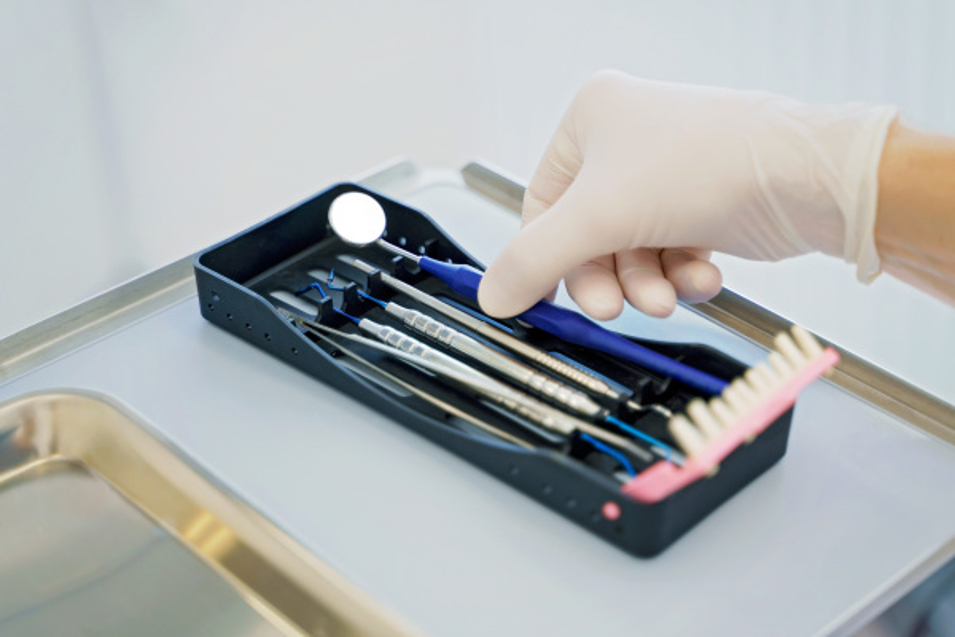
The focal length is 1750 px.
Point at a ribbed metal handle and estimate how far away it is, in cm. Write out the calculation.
Location: (497, 362)
Edge pixels: (387, 306), (600, 413)
Apparent size = √((600 - 387)² + (413 - 306)²) = 238 px
True size ≈ 8.0 cm
Depth = focal length · true size / apparent size = 1750 · 8.0 / 238 = 58.8 cm
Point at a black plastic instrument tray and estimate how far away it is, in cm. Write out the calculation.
Location: (538, 470)
Edge pixels: (214, 246), (725, 499)
Apparent size = √((725 - 214)² + (499 - 246)²) = 570 px
True size ≈ 19.5 cm
Depth = focal length · true size / apparent size = 1750 · 19.5 / 570 = 59.9 cm
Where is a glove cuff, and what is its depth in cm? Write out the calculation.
Location: (866, 191)
Edge pixels: (858, 279), (874, 107)
Apparent size = √((874 - 858)² + (279 - 107)²) = 173 px
True size ≈ 5.7 cm
Depth = focal length · true size / apparent size = 1750 · 5.7 / 173 = 57.7 cm
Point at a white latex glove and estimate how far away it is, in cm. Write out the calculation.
Location: (686, 193)
Edge pixels: (492, 263), (880, 148)
Apparent size = √((880 - 492)² + (263 - 148)²) = 405 px
True size ≈ 13.9 cm
Depth = focal length · true size / apparent size = 1750 · 13.9 / 405 = 60.1 cm
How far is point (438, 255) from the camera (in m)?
0.657
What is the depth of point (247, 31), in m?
0.734
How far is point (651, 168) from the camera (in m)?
0.599
